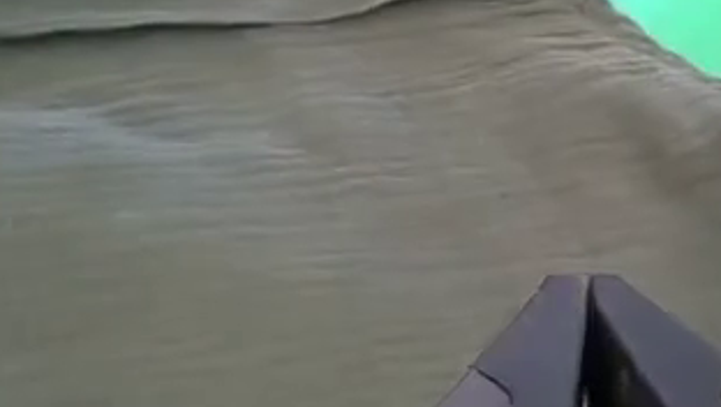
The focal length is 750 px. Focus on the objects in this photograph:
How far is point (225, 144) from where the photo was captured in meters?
0.230

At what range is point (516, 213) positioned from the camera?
0.208 metres

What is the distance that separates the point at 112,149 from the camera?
9.01 inches

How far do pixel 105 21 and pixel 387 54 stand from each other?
9.2 cm

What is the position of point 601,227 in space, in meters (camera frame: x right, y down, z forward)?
(0.068, 0.007, 0.203)

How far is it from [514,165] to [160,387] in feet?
0.365

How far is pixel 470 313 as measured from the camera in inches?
7.61

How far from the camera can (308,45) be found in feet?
0.827

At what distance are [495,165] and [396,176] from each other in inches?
1.16

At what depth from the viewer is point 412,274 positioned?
0.201m

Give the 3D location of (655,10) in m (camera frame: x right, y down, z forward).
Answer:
(0.105, -0.069, 0.253)

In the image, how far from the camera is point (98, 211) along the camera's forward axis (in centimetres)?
21.7

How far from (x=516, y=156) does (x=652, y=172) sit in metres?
0.041

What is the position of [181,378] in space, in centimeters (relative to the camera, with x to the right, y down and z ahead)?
(-4.2, 4.2, 19.0)

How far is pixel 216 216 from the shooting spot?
0.706 ft

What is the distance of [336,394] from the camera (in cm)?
18.5

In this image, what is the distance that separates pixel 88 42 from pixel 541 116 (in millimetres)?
148

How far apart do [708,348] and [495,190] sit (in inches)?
5.52
